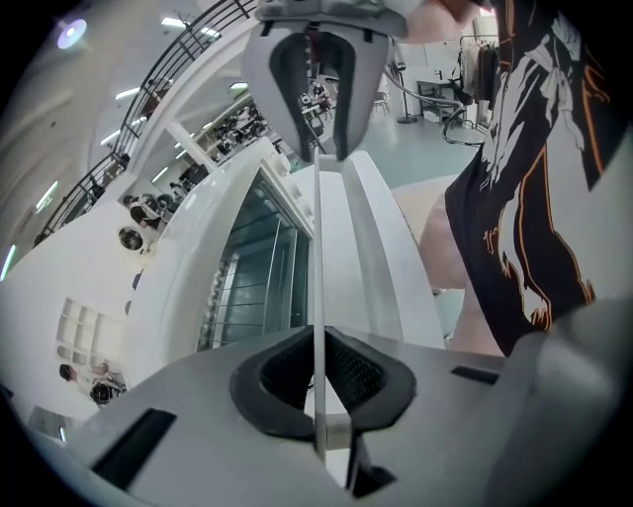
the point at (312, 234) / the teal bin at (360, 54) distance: No teal bin in this image.
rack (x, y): (241, 268)
